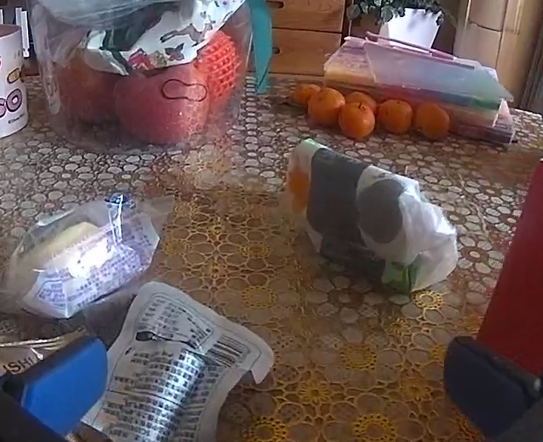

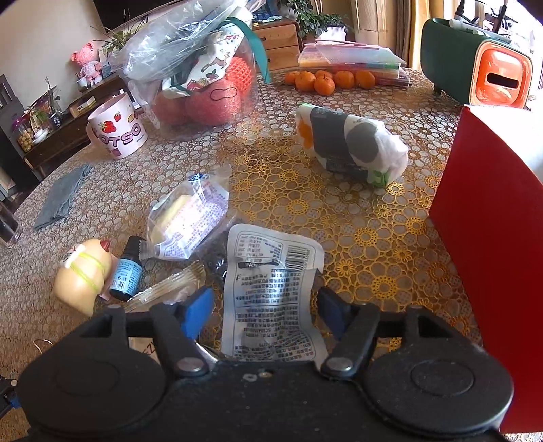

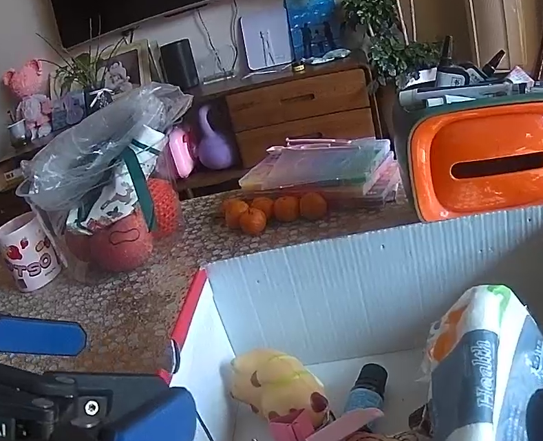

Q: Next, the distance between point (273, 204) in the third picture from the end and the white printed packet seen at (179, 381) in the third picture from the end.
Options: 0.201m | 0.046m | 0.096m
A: 0.201m
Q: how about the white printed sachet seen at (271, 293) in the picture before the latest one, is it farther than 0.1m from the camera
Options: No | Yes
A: Yes
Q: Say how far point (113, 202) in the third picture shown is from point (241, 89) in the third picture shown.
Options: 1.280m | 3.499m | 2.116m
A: 1.280m
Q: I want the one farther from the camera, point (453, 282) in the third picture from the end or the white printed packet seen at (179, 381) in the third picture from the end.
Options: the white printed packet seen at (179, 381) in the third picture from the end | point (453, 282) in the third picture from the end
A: point (453, 282) in the third picture from the end
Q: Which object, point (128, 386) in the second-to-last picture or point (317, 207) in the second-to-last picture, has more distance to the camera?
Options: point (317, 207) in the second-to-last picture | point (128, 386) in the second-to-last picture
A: point (317, 207) in the second-to-last picture
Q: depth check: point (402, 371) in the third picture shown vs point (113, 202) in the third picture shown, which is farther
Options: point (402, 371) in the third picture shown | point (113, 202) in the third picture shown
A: point (113, 202) in the third picture shown
